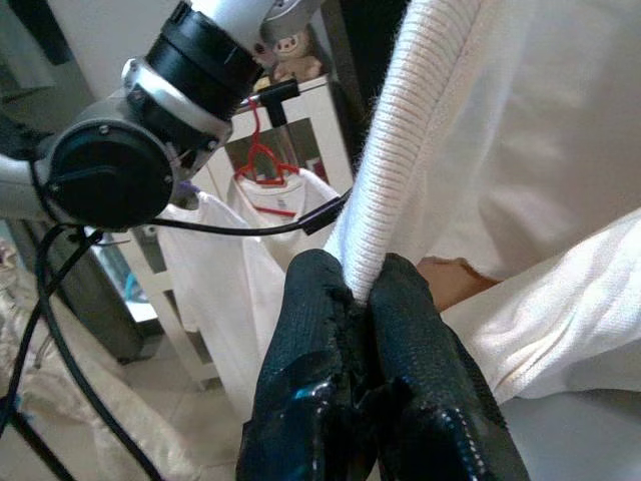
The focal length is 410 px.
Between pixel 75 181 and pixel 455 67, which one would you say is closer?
pixel 455 67

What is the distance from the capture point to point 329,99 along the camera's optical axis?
966 mm

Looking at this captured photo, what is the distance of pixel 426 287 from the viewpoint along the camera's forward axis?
0.078 m

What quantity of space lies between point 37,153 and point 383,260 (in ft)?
0.761

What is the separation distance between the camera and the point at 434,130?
0.072 metres

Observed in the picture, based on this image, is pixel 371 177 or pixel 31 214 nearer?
pixel 371 177

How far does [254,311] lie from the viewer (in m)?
0.558

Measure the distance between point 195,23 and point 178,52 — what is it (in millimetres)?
18

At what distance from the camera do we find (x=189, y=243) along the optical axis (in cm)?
63.8

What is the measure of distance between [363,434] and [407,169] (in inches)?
1.72

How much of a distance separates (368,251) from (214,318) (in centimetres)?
65.6

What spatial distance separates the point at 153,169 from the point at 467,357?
0.208m

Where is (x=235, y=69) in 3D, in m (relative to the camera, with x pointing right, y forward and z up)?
(-0.048, 0.231, 0.095)

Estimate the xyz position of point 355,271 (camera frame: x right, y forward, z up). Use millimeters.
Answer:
(7, 77, -7)

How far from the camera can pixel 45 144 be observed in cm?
22.8

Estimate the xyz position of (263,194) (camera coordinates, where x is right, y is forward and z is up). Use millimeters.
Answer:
(-84, 610, 61)

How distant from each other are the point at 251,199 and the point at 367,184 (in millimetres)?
562

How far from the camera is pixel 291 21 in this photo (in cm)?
23.0

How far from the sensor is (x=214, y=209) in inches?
21.75

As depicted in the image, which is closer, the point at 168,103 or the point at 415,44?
the point at 415,44

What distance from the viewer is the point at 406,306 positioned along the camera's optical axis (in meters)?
0.069
